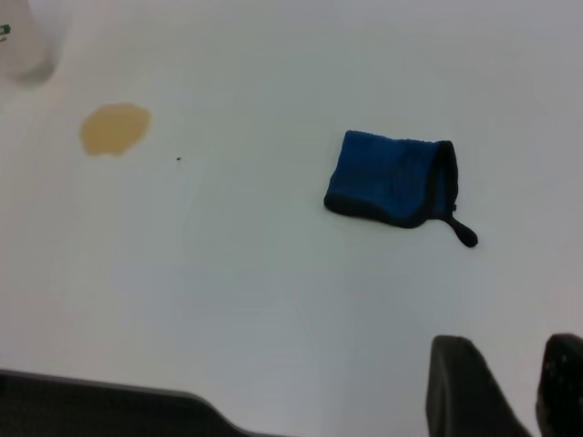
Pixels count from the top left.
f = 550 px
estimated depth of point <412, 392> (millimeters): 466
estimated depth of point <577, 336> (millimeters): 491
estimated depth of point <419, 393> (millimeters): 465
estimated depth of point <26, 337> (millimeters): 492
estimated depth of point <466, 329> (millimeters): 496
